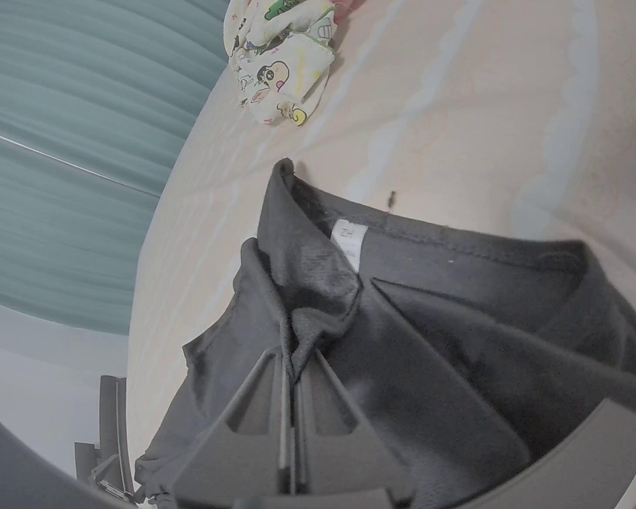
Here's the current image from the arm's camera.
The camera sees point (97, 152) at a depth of 895 millimetres.
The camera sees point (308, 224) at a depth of 123 millimetres.
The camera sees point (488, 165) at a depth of 78 millimetres.
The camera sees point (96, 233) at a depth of 1151 millimetres.
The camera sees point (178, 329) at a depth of 276 millimetres.
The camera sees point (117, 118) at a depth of 861 millimetres.
